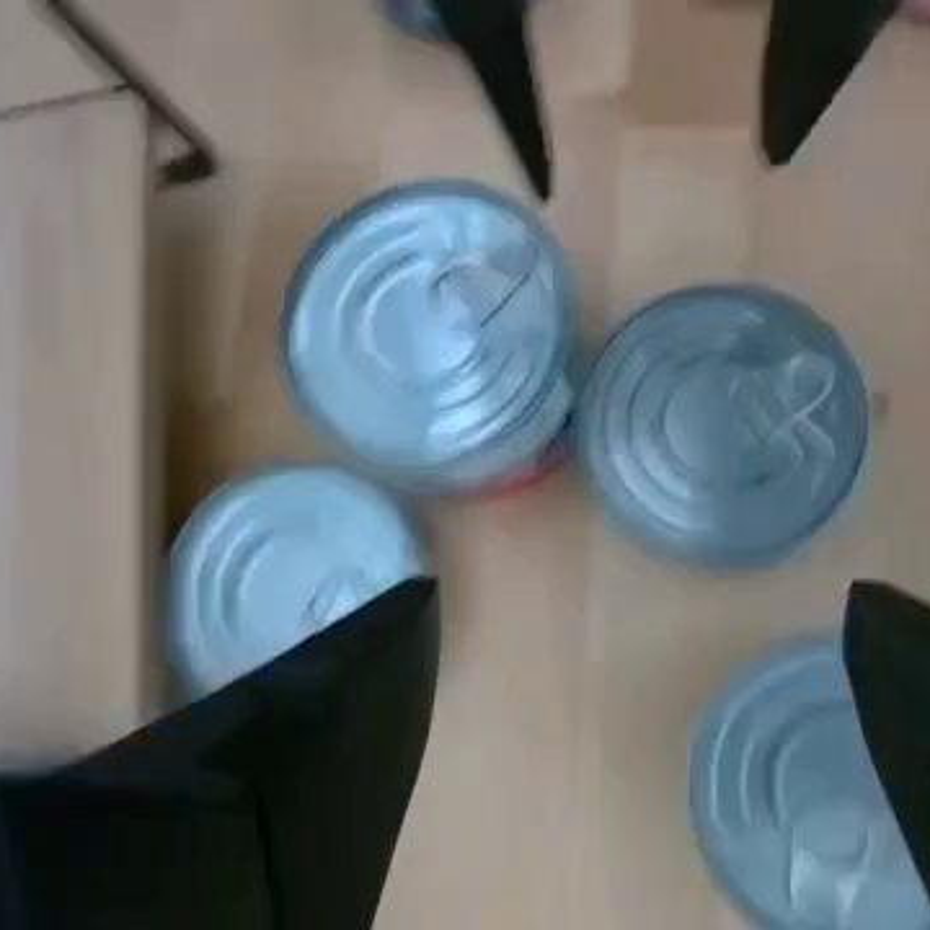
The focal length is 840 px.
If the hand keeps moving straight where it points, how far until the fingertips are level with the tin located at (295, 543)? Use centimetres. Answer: Along the gripper's pointing direction, the tin located at (295, 543) lies ahead of the fingertips by 14.3 cm.
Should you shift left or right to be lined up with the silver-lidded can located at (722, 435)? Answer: From the hand's current position, the silver-lidded can located at (722, 435) is to the right.
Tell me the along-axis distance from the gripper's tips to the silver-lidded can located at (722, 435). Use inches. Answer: Measured along the approach axis, the fingertips are short of the silver-lidded can located at (722, 435) by 5.5 in.
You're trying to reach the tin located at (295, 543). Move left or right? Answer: Relative to the end effector, the tin located at (295, 543) falls on the left.
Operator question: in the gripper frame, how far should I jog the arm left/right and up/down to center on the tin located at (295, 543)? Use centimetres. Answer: The in-plane displacement from the gripper axis to the tin located at (295, 543) amounts to 9.7 cm left and 5.6 cm down.
